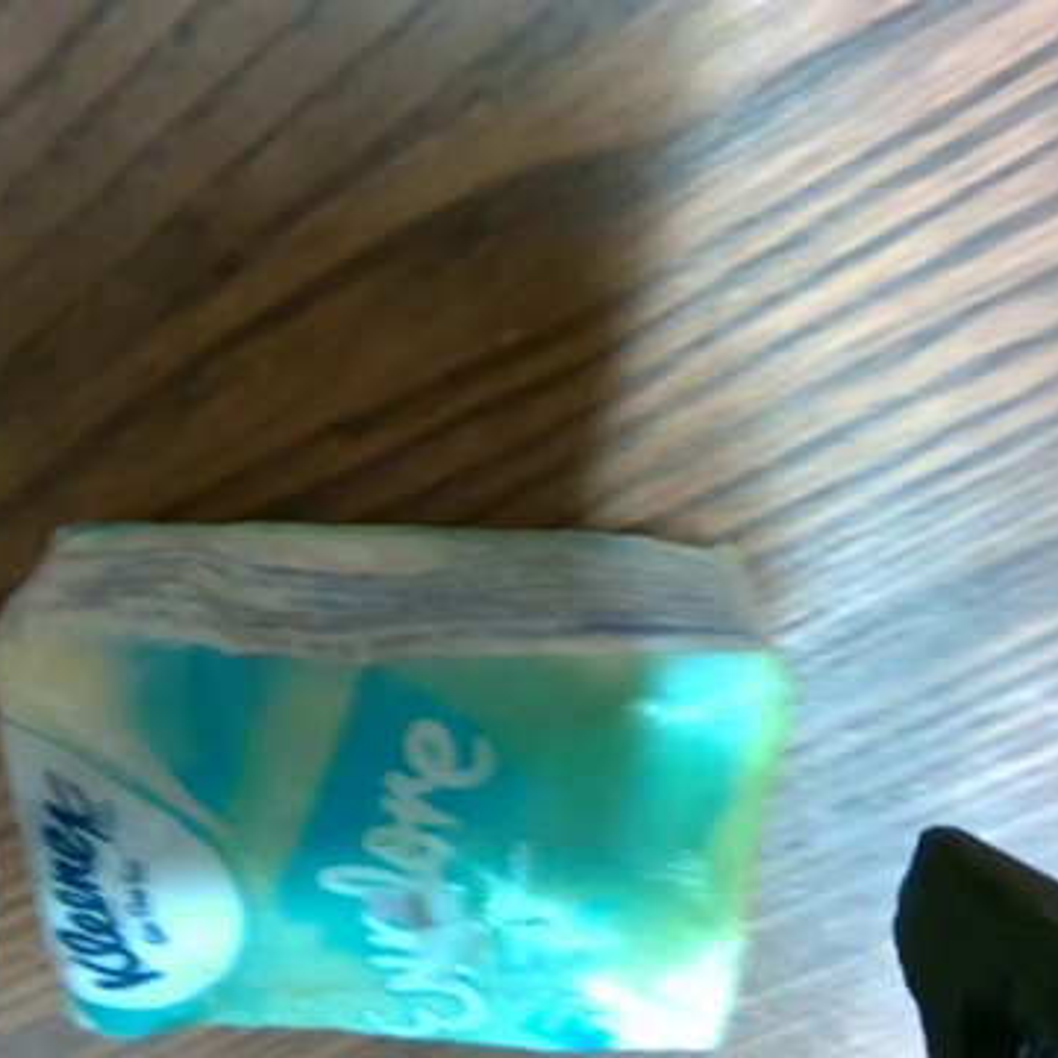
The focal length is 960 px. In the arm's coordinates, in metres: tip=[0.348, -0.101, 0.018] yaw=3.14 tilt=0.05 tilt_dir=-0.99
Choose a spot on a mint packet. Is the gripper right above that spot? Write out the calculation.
Mint packet: at (389, 747)
Where the gripper would land: (425, 868)
Offset right in the image ≈ -0.003 m
Offset up in the image ≈ 0.017 m
Image right, in the arm's axes = (cos(yaw), sin(yaw)) = (cos(3.14), sin(3.14)) = (-1.000, 0.002)
Image up, in the arm's axes = (-sin(yaw), cos(yaw)) = (-0.002, -1.000)
Move = offset right · image right + offset up · image up = -0.003 · (-1.000, 0.002) + 0.017 · (-0.002, -1.000) = (0.003, -0.017) m
Goal = tip + move = (0.348, -0.101) + (0.003, -0.017) = (0.351, -0.118) m
Distance to move = √(0.003² + (-0.017)²) = 0.017 m
Lined up (within 0.02 m)? 0.017 < 0.02, so yes
